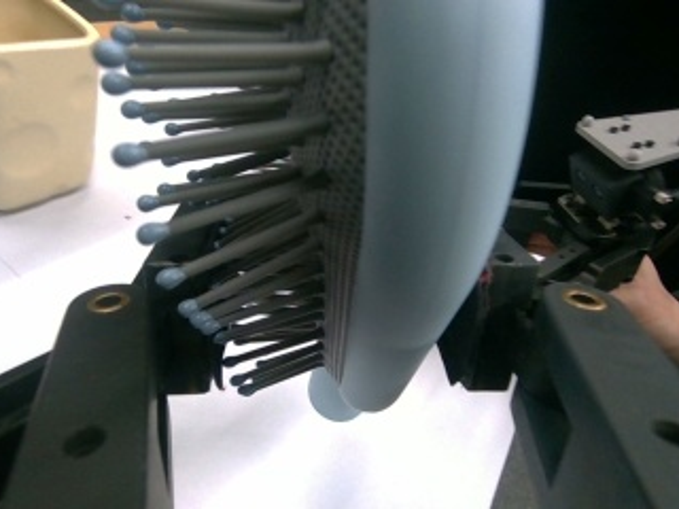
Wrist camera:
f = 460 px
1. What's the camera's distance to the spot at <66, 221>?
11.2 in
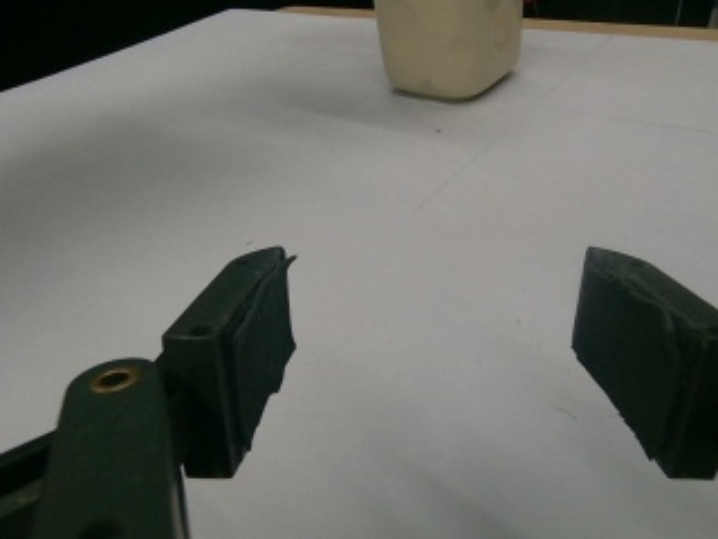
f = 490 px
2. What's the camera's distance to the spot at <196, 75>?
18.3 in
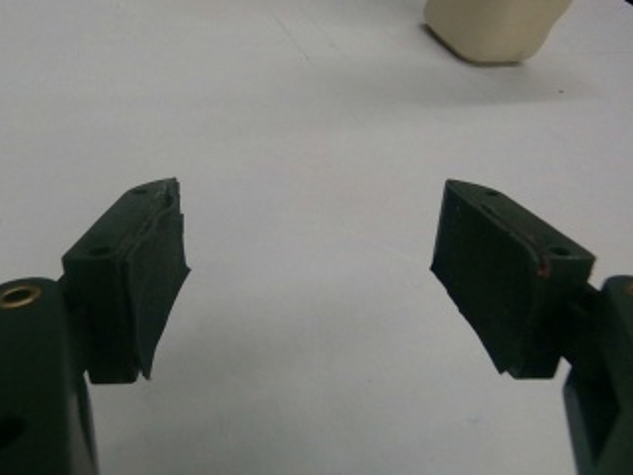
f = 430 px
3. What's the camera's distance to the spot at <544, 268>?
3.1 in
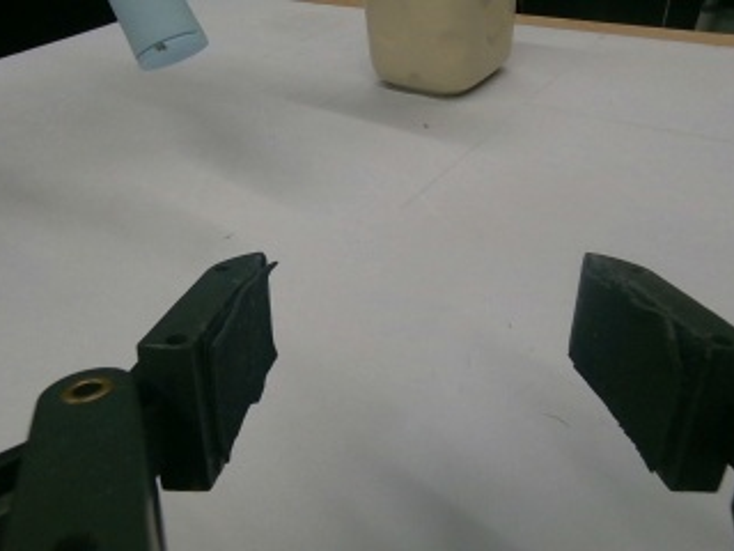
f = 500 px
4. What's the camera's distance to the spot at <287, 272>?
8.2 in
